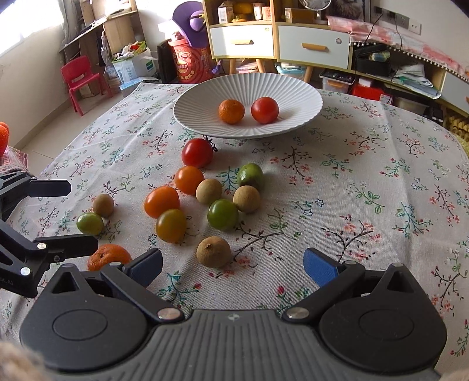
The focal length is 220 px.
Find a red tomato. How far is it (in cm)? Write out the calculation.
Pixel: (197, 153)
Opposite edges: (182, 149), (213, 156)
Size in the image = √((213 - 182)² + (156 - 149)²) = 32 px
True size ≈ 3.6 cm
Depth = focal length · true size / size in the image = 220 · 3.6 / 32 = 24.8 cm
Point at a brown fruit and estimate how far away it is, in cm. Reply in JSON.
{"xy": [213, 252], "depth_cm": 16.0}
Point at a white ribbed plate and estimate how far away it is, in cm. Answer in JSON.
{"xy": [193, 117], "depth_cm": 27.5}
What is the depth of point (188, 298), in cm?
15.7
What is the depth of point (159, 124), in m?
0.33
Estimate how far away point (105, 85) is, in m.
1.50
